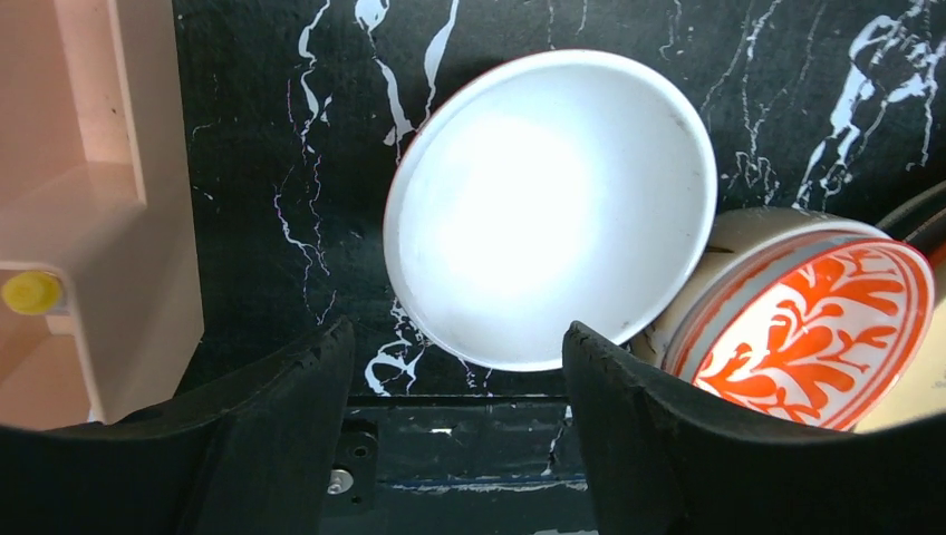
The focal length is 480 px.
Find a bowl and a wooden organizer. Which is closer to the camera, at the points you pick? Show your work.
Bowl: pixel (553, 195), depth ≈ 20.4 cm
Wooden organizer: pixel (96, 220), depth ≈ 13.1 cm
Depths: 13.1 < 20.4
Closer to the camera: wooden organizer
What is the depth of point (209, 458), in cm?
6.5
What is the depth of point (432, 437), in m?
0.281
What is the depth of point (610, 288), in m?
0.194
